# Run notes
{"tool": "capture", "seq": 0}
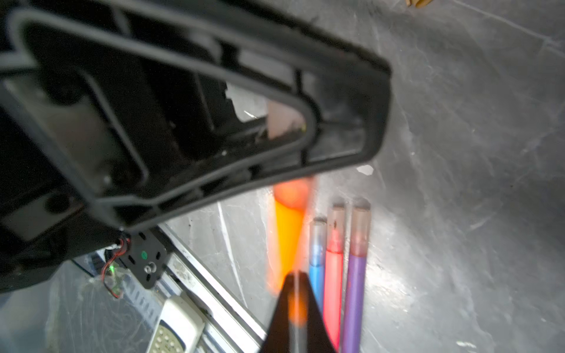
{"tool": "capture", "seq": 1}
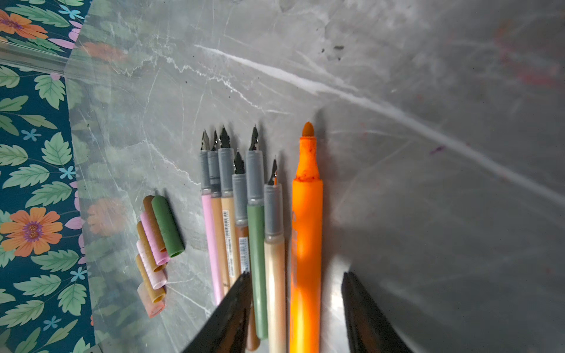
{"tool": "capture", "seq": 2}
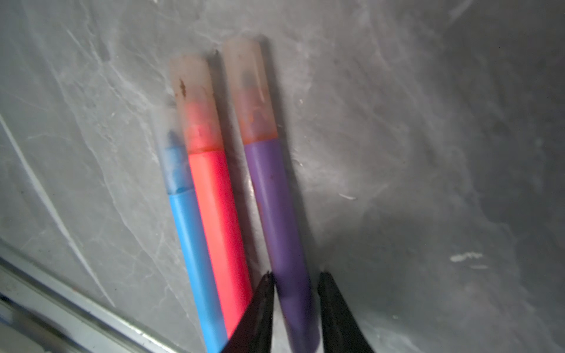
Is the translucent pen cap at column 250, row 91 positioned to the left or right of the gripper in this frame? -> Left, that's it.
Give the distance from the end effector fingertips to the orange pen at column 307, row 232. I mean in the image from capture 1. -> The gap is 24 mm.
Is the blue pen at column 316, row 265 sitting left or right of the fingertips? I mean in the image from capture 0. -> right
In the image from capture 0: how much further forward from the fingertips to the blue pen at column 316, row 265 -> 63 mm along the approach axis.
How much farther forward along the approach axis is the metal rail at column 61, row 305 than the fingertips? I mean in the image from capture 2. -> Approx. 22 mm.
